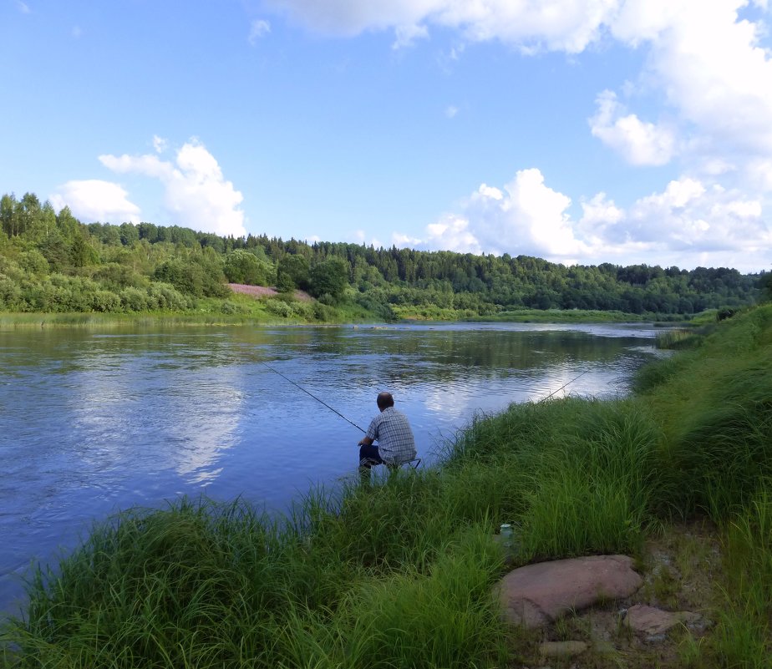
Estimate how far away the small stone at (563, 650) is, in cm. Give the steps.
Edges: (538, 650), (587, 648)
True size ≈ 33.1 cm
Size in the image = √((587 - 538)² + (650 - 648)²) = 49 px
Focal length ≈ 520 px
Distance from the camera = focal length · true size / size in the image = 520 · 33.1 / 49 = 351.3 cm
